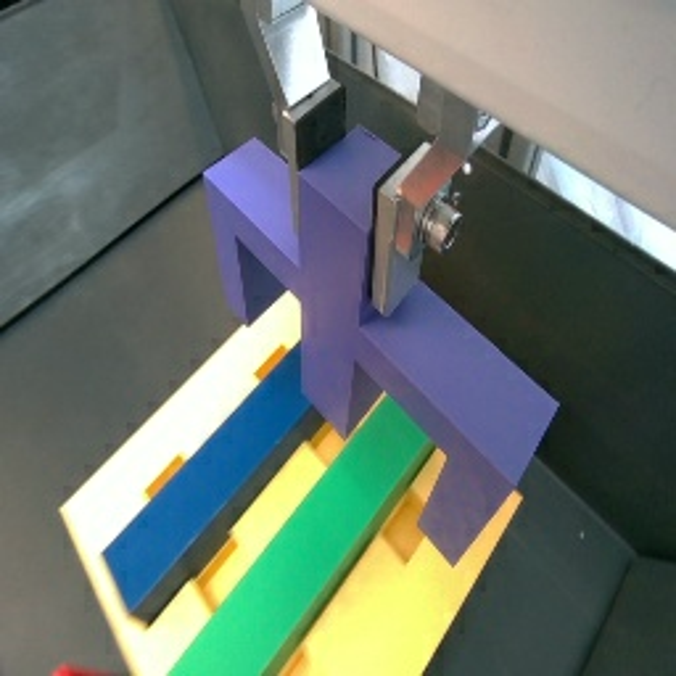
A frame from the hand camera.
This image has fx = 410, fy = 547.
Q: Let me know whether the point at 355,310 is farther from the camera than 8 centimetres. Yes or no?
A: yes
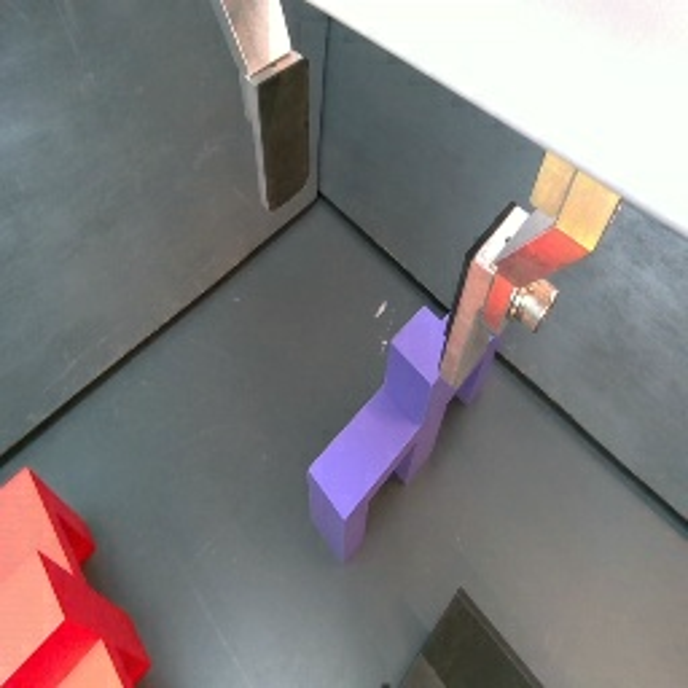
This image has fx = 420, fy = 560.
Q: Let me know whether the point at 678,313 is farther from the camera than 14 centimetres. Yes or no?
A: yes
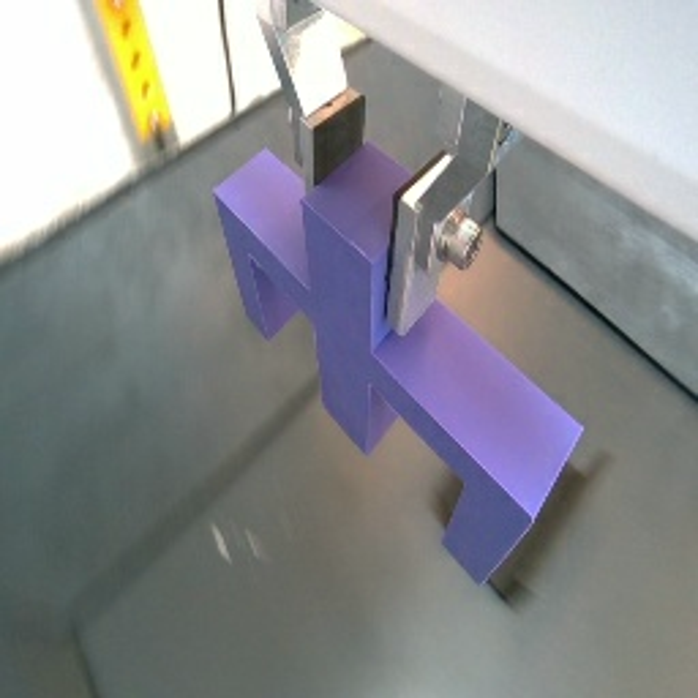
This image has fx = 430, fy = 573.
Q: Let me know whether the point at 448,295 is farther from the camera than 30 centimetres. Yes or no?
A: yes
